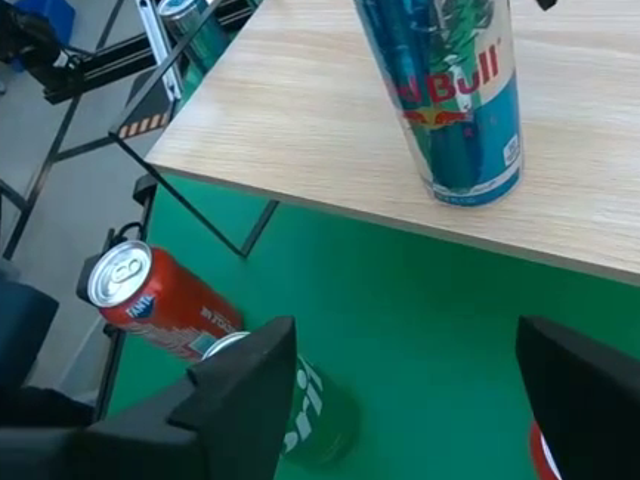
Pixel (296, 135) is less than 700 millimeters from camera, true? Yes.
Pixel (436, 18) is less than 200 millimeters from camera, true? Yes.
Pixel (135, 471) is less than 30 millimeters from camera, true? No.
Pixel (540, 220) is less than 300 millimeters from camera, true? Yes.
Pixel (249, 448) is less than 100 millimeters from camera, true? Yes.
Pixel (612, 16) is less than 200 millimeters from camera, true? No.
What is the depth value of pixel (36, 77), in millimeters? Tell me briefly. Approximately 811 millimeters.
